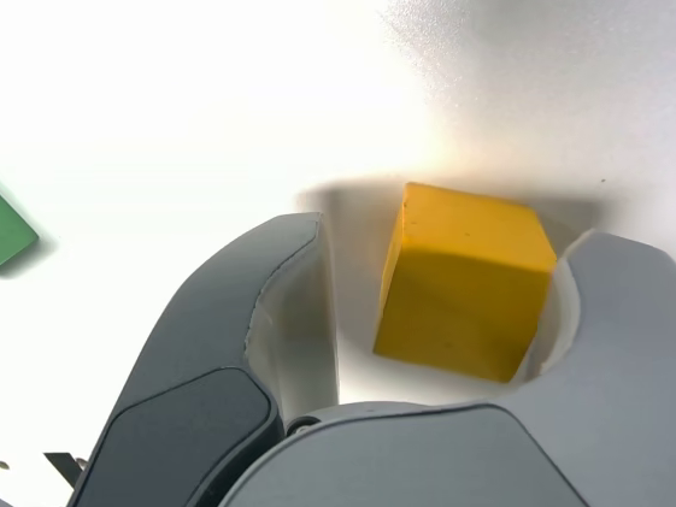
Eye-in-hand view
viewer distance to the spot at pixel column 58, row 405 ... 24 centimetres.
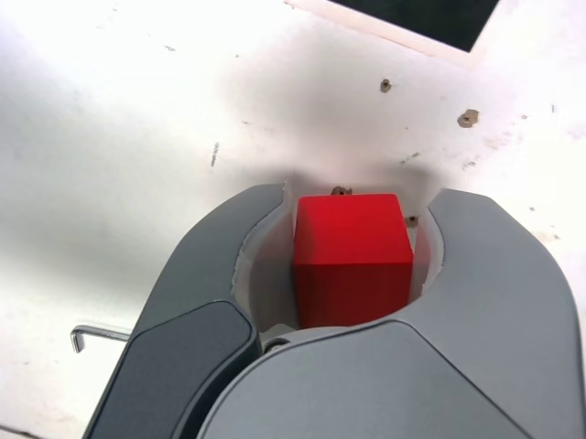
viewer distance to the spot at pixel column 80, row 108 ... 16 centimetres.
